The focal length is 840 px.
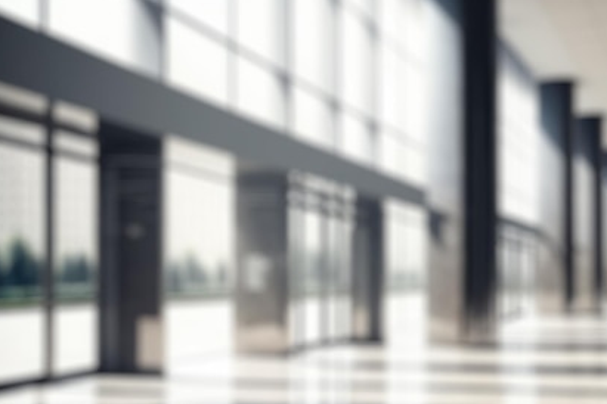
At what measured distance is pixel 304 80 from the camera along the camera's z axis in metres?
16.1

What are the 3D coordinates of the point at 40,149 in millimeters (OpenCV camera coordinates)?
(-3477, -691, 11399)

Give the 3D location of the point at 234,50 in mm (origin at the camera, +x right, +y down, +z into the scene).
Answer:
(-1122, -2461, 13828)

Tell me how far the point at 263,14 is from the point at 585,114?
2131cm

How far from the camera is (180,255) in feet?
52.0

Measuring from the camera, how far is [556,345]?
57.3ft

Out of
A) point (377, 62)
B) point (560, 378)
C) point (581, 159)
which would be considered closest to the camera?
point (560, 378)

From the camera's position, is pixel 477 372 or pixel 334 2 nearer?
pixel 477 372

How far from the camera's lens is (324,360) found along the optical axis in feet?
46.6

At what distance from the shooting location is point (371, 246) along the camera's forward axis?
60.9ft

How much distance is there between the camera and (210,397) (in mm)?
10279

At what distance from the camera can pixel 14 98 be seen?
918 centimetres

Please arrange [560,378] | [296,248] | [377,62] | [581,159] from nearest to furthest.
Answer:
[560,378] < [296,248] < [377,62] < [581,159]

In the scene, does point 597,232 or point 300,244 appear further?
point 597,232

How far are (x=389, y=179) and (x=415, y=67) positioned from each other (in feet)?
16.7

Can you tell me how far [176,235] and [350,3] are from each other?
637 centimetres

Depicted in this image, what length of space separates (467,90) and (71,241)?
8.66 m

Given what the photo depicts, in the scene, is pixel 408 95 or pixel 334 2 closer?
pixel 334 2

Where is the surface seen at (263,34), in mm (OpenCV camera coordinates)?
(-696, -2957, 14974)

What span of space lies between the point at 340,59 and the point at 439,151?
279 centimetres

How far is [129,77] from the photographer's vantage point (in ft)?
33.4

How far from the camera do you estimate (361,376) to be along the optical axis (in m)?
12.1

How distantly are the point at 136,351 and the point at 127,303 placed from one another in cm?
75
